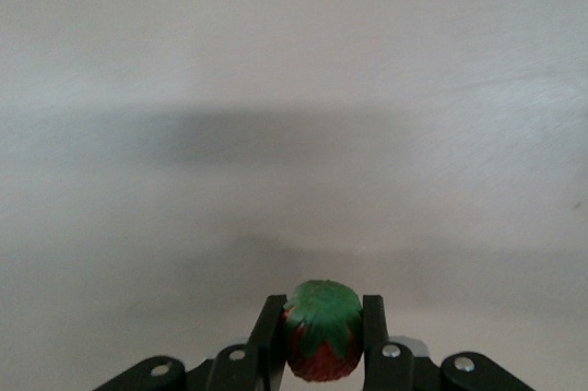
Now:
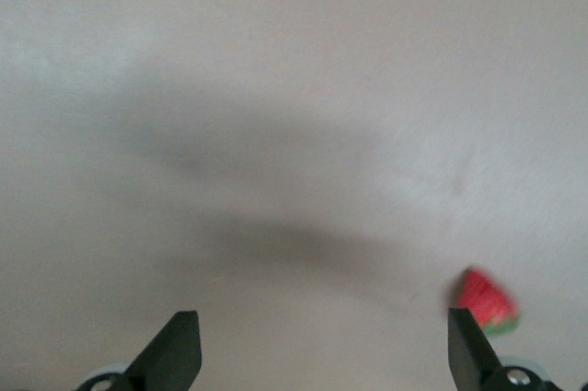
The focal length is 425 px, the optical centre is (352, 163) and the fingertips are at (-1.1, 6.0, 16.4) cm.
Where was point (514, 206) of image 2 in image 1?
out of view
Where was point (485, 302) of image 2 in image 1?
out of view
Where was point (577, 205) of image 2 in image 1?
out of view
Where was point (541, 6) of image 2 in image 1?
out of view
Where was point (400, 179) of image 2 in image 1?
[523, 84]
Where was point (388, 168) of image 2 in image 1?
[506, 77]
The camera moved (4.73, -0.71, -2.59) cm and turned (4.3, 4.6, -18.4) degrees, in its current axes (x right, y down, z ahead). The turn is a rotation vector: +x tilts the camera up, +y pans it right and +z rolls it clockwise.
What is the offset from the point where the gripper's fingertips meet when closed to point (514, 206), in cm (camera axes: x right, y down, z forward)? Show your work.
Same point in image 1: out of view, so can't triangulate
Estimated depth ~ 24.7 cm
Right of the camera = (x - centre x) * depth / focal length = (514 - 352) * 24.7 / 425 = 9.4 cm
Down from the camera = (y - centre y) * depth / focal length = (206 - 163) * 24.7 / 425 = 2.5 cm
From the fingertips = (right, down, depth) - fingertips = (9.4, 2.5, 24.7) - (-1.1, 6.0, 16.4) = (10.5, -3.5, 8.3) cm
Between the fingers? no
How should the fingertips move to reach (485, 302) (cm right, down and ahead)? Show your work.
Same point in image 1: out of view, so can't triangulate
Estimated depth ~ 22.7 cm
Right of the camera = (x - centre x) * depth / focal length = (485 - 352) * 22.7 / 425 = 7.1 cm
Down from the camera = (y - centre y) * depth / focal length = (302 - 163) * 22.7 / 425 = 7.4 cm
From the fingertips = (right, down, depth) - fingertips = (7.1, 7.4, 22.7) - (-1.1, 6.0, 16.4) = (8.2, 1.4, 6.3) cm
Between the fingers? no
